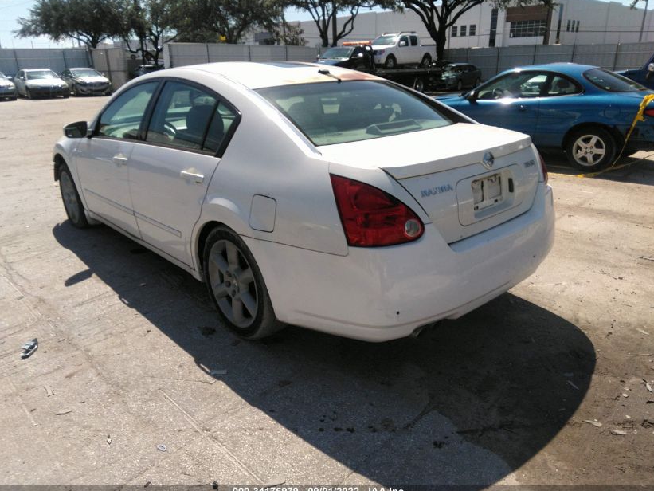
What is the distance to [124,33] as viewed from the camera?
49998 mm

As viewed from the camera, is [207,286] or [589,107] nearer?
[207,286]

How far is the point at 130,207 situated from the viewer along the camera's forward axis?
418 cm

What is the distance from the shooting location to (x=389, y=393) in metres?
2.90

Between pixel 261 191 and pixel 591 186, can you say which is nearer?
pixel 261 191

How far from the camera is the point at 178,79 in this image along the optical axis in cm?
383

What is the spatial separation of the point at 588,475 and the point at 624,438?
0.36m

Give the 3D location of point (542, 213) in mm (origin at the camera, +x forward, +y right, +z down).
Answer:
(3284, 1323, -198)

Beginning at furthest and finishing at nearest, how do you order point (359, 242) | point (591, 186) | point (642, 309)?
1. point (591, 186)
2. point (642, 309)
3. point (359, 242)

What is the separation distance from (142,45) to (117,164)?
51.3 m

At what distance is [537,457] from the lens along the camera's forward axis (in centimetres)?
243

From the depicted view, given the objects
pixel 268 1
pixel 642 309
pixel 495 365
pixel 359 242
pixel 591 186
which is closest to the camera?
pixel 359 242

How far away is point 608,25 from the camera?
229ft

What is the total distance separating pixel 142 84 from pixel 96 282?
166cm

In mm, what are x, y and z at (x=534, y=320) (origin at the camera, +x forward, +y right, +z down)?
(3646, 1410, 507)

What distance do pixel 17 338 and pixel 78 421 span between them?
3.84ft

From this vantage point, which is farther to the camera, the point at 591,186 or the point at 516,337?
the point at 591,186

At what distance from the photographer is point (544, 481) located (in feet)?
7.53

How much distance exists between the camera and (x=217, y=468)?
2406 mm

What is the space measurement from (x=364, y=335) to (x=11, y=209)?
5711 millimetres

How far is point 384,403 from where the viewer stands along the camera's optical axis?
282 centimetres

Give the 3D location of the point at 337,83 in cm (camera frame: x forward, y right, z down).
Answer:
(372, 7, -113)

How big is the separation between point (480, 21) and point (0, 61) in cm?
4957
